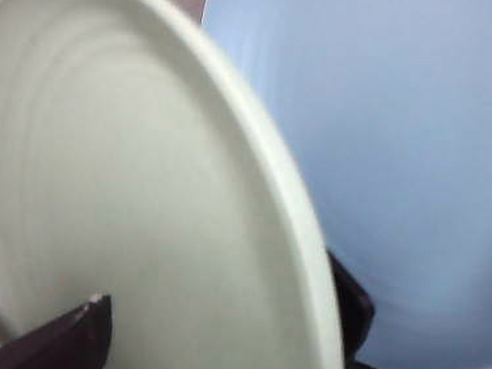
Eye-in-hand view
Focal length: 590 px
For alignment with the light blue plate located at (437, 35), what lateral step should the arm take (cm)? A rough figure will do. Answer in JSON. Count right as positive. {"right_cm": 5}
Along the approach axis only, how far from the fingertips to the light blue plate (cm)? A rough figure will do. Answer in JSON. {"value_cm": 11}
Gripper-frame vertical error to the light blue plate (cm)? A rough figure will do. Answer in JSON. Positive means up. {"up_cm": 5}
